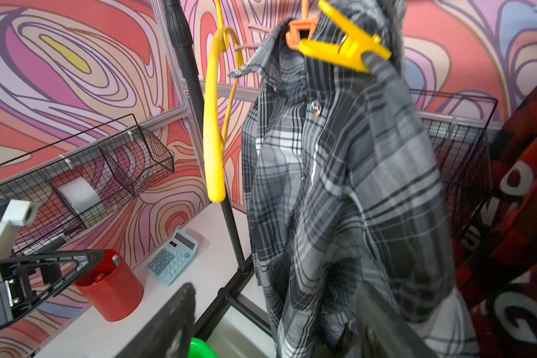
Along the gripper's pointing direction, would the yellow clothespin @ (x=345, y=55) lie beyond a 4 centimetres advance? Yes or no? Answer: Yes
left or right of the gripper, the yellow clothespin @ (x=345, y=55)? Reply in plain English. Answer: The lateral correction needed for the yellow clothespin @ (x=345, y=55) is to the right.
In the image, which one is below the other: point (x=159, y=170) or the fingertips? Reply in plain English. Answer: In the image, the fingertips are below point (x=159, y=170).
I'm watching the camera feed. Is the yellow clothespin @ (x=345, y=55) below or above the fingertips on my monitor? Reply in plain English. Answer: The yellow clothespin @ (x=345, y=55) appears above the fingertips in the photo.
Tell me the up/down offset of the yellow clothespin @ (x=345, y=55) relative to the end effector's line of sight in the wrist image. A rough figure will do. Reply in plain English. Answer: The up/down move of the end effector in its own frame that lines it up with the yellow clothespin @ (x=345, y=55) is 8 centimetres up.
